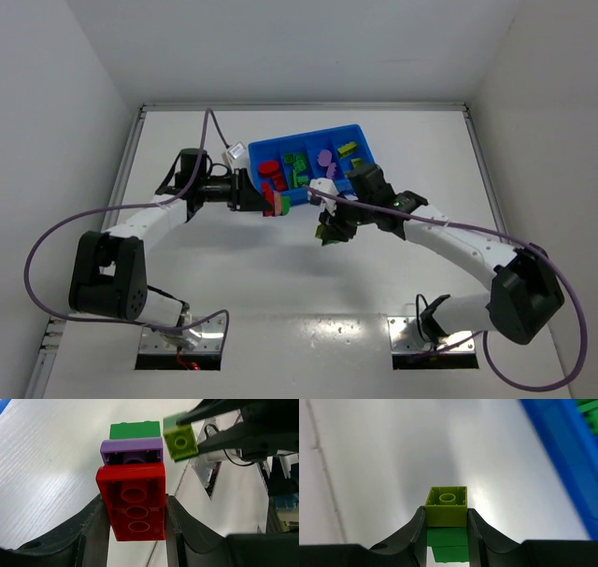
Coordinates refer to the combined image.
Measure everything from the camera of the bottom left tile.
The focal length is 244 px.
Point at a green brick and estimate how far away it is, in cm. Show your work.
Position in the image: (133, 430)
Opposite edges: (110, 431), (160, 428)
Apparent span = √((160 − 110)² + (431 − 428)²) = 50 px
True span ≈ 3.1 cm
Distance from the camera = focal length × true span / apparent span = 244 × 3.1 / 50 = 15.1 cm
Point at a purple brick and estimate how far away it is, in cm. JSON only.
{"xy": [131, 451], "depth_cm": 12.7}
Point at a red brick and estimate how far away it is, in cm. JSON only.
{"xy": [132, 505], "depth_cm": 13.0}
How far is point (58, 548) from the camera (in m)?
0.069
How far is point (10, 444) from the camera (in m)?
0.245
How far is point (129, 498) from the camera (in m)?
0.128
